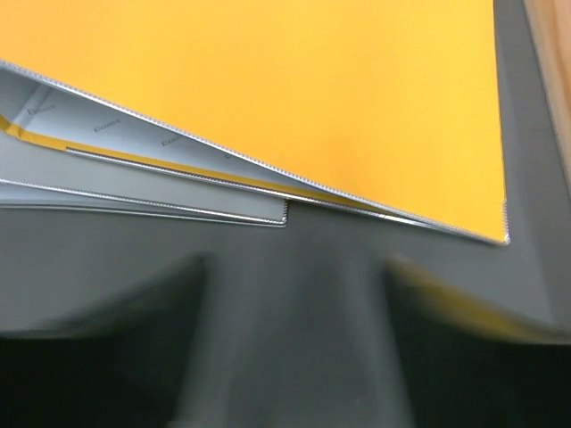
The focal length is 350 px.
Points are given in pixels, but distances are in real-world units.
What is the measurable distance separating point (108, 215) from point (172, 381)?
17.0cm

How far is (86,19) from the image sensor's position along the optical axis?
16.8 cm

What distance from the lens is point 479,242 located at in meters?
0.19

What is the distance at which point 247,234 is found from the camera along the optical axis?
0.688 ft

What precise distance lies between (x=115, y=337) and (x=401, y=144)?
0.552 feet

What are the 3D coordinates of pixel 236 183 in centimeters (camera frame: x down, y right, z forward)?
(-1.8, -3.0, 19.7)

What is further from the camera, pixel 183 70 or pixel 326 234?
pixel 326 234

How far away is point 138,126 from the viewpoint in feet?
0.67

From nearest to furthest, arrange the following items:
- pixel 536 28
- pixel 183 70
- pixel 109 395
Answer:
1. pixel 109 395
2. pixel 183 70
3. pixel 536 28

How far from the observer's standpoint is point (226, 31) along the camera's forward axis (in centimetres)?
18.5

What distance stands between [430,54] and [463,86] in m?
0.03

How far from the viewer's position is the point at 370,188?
0.17m

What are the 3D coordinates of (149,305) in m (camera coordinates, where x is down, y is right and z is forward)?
(0.023, -0.036, 0.088)

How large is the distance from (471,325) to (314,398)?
11.9cm

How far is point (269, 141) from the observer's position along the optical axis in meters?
0.17

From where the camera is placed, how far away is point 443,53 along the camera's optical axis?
0.22 meters

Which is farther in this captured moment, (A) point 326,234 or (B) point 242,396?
(A) point 326,234

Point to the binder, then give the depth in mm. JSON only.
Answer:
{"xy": [267, 79], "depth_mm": 181}
